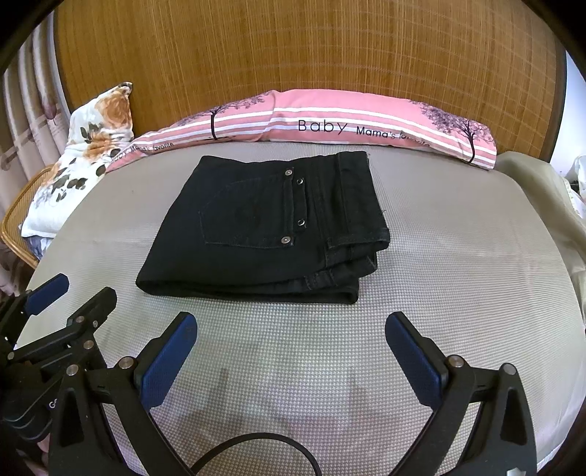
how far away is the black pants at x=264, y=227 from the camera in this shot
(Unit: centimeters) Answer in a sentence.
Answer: The black pants at x=264, y=227 sit 24.4 cm from the camera.
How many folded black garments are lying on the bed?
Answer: One
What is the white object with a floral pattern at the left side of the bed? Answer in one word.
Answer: Pillow
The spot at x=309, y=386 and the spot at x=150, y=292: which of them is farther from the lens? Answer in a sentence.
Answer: Of the spot at x=309, y=386 and the spot at x=150, y=292, the more distant from the viewpoint is the spot at x=150, y=292.
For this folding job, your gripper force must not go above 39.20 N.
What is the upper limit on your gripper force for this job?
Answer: The gripper force limit is 39.20 N.
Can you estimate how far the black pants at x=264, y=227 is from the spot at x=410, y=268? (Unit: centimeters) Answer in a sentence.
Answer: The vector from the spot at x=410, y=268 to the black pants at x=264, y=227 has a length of 17.2 cm.
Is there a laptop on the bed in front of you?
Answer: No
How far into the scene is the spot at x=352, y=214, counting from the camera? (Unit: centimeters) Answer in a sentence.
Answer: The range from the camera to the spot at x=352, y=214 is 21.1 cm.
